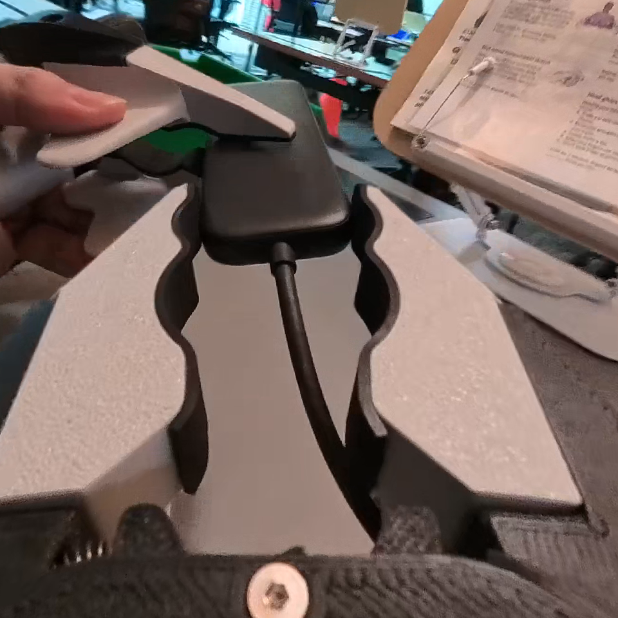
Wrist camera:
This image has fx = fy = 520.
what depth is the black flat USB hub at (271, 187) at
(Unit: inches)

5.6

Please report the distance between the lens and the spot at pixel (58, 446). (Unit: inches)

2.7

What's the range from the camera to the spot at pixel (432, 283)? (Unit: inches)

3.8

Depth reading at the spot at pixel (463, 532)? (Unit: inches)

2.8

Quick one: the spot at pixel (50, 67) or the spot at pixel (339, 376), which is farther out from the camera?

spot at pixel (339, 376)

